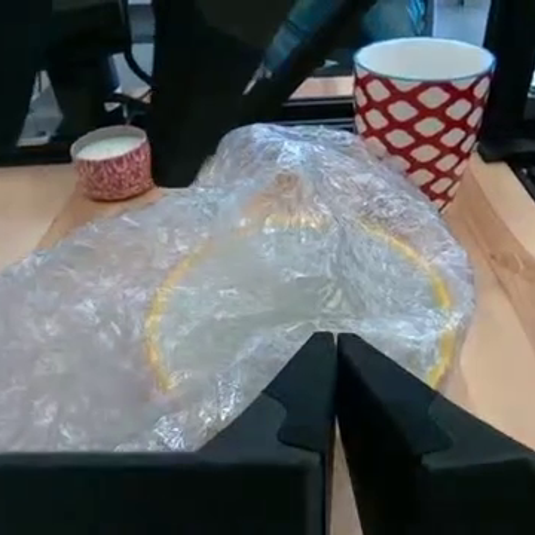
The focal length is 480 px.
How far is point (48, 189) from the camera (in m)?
0.392
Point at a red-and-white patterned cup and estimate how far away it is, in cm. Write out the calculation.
Location: (424, 75)
Endpoints: (356, 100), (475, 132)
Size in pixels = sqrt((475 - 356)^2 + (132 - 100)^2) = 123 px
Physical size: about 7.5 cm
Depth = focal length * physical size / size in pixels = 480 * 7.5 / 123 = 29.3 cm
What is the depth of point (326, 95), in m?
0.448
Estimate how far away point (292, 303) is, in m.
0.137
